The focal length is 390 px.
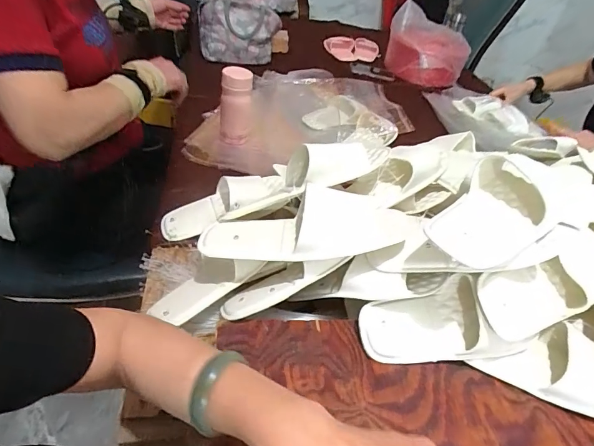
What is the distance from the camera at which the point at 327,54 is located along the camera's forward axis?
1.578 meters

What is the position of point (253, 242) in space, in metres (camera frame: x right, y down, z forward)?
(-0.055, 0.026, 0.493)

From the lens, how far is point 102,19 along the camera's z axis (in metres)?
0.769

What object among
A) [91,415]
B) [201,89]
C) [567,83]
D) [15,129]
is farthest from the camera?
[567,83]

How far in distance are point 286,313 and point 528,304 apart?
1.011 ft

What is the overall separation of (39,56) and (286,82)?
66.8 centimetres

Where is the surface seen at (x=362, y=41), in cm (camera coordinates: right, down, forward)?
(26.3, -72.0, 157.4)

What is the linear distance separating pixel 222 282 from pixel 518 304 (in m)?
0.367

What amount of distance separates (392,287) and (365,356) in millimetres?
90

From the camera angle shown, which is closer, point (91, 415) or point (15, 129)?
point (15, 129)

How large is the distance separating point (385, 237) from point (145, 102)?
1.561 ft

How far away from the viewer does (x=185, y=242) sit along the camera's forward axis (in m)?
0.613

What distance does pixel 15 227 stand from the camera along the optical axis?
720 mm

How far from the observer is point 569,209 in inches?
25.36

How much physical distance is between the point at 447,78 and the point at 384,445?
4.776ft

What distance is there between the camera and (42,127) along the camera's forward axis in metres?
0.536

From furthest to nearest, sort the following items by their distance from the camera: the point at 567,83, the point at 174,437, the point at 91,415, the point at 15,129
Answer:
the point at 567,83, the point at 91,415, the point at 15,129, the point at 174,437

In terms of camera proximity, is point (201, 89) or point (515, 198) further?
point (201, 89)

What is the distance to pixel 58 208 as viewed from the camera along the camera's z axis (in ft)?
2.247

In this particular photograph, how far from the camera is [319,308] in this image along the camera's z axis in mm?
561

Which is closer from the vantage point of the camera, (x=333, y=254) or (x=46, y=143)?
(x=333, y=254)

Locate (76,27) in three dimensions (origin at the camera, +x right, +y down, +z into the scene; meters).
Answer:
(-0.350, -0.308, 0.627)

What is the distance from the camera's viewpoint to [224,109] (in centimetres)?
86.6
